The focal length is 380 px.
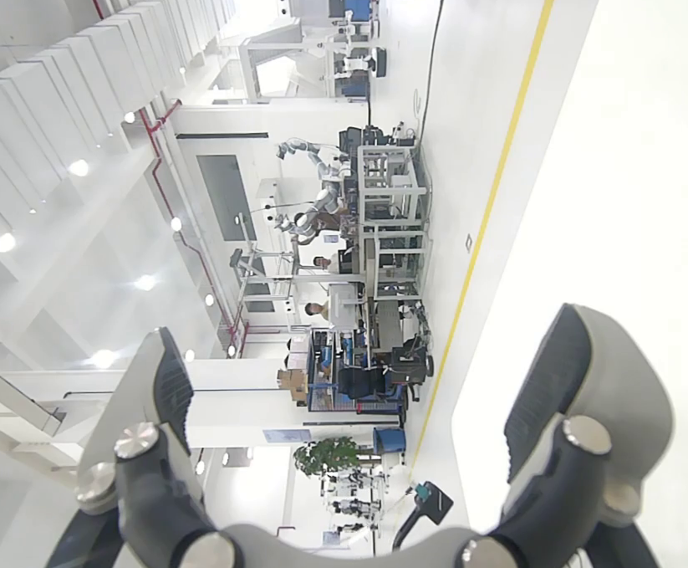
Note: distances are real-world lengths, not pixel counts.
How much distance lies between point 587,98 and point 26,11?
5781 mm

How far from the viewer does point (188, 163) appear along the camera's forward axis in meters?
6.90

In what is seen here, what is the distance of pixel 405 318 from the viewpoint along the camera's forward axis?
16.110 feet

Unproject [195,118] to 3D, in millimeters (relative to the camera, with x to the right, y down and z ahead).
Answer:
(-2538, -2806, 6593)

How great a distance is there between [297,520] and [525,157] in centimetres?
739.8

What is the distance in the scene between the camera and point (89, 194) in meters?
4.97

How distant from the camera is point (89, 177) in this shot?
5.17 m

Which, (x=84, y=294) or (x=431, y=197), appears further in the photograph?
(x=84, y=294)

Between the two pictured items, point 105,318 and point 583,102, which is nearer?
point 583,102

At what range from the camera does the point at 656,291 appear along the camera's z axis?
0.30 metres

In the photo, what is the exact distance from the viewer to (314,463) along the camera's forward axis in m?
6.05

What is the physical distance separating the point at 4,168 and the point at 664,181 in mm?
4572

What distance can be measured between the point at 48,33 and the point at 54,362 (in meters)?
3.94

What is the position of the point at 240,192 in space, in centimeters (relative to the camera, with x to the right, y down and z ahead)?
(-192.1, -166.8, 709.2)

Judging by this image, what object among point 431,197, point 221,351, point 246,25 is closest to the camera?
point 431,197

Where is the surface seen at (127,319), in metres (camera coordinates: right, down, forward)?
(-3.476, 0.605, 6.034)

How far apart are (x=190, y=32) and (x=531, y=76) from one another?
17.278ft

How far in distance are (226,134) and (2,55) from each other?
10.061 ft

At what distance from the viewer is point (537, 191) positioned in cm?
51.2

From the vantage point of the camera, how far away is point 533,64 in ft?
6.45

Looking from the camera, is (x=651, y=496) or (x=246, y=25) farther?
(x=246, y=25)

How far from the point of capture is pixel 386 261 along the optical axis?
492.9 cm

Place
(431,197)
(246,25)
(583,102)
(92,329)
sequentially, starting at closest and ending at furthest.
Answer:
(583,102), (431,197), (92,329), (246,25)
